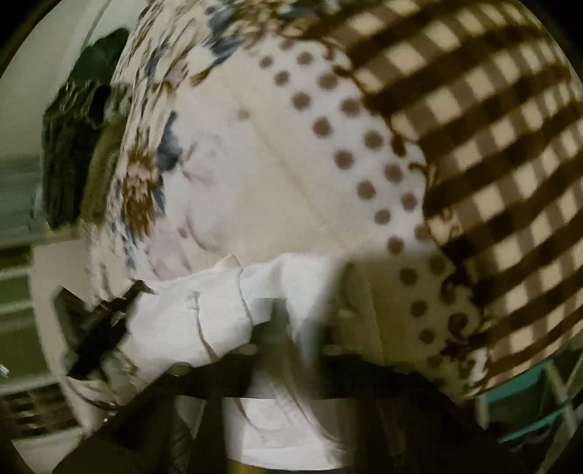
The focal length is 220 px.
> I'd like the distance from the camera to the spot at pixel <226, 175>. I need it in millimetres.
approximately 159mm
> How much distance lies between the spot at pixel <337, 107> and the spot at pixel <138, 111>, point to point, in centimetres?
approximately 33.7cm
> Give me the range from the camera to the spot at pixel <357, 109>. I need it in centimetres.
approximately 10.5cm
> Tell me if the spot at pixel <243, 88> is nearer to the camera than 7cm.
no
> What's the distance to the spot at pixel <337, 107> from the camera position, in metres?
approximately 0.110m
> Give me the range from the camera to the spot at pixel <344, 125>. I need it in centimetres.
approximately 11.1cm
